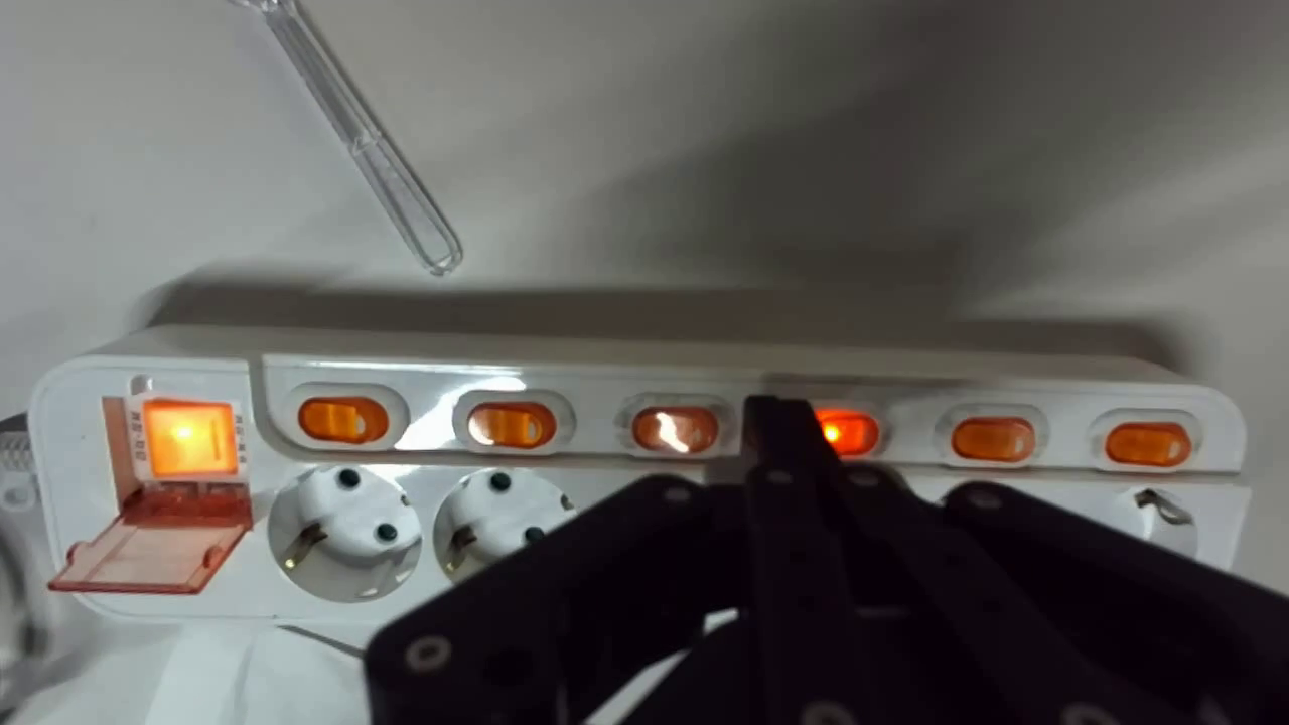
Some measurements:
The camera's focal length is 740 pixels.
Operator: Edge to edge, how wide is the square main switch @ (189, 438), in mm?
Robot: 23
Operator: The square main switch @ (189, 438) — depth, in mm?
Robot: 186
